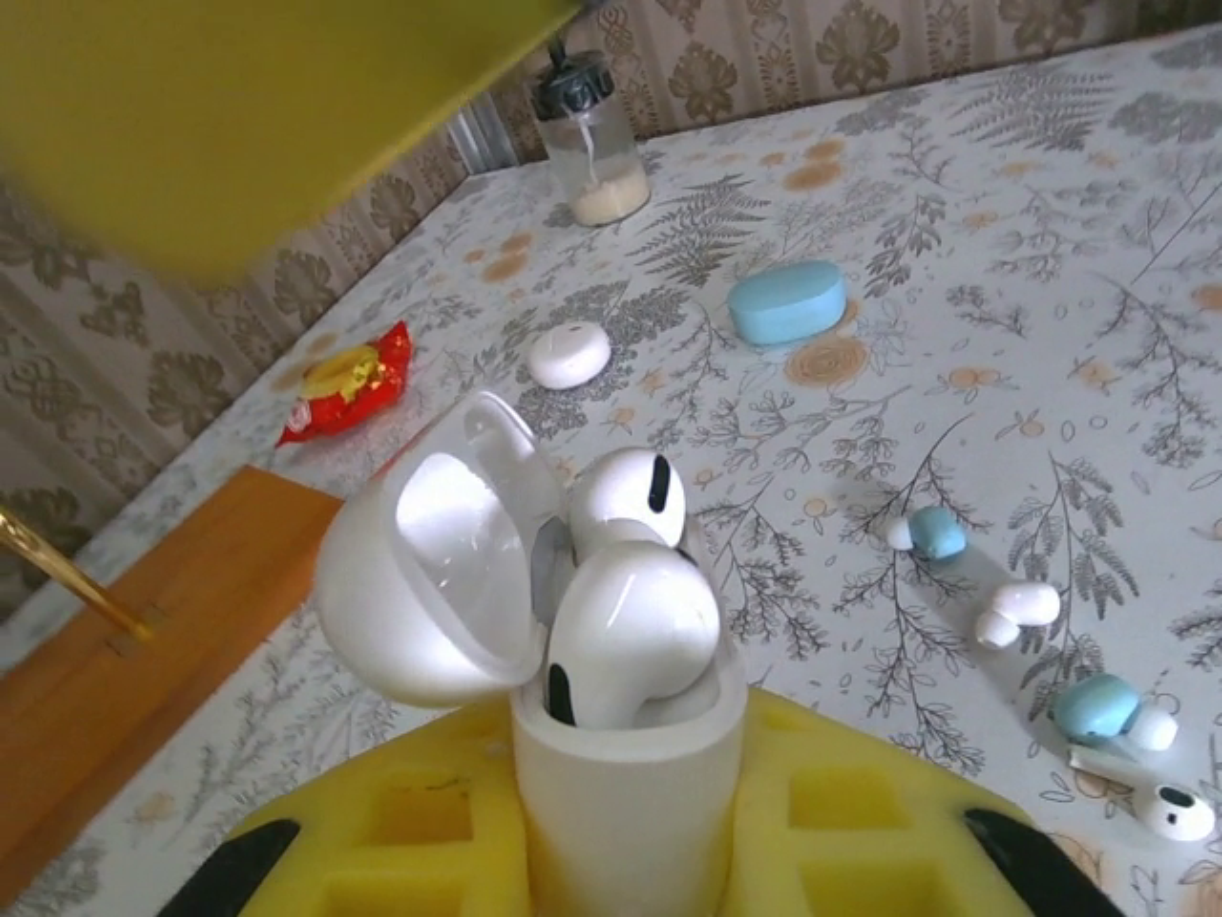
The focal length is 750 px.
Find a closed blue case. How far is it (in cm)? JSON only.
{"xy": [785, 302], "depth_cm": 37.0}
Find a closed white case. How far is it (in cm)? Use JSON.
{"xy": [569, 352], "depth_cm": 41.5}
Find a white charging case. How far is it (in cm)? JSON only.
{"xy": [627, 774], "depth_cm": 5.7}
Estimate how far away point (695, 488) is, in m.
0.33
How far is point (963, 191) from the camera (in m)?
0.44
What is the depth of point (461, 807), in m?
0.07
